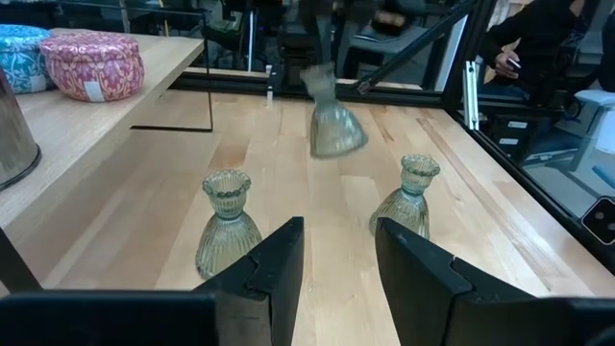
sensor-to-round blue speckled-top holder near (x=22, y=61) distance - 224 millimetres
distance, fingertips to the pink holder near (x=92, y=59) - 222 millimetres
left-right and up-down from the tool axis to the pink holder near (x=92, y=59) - left by 165 millimetres and up by 59 millimetres
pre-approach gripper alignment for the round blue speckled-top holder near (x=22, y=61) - left by 219 millimetres and up by 57 millimetres
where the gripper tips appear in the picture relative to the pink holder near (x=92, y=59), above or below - below
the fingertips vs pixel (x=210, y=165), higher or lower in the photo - lower
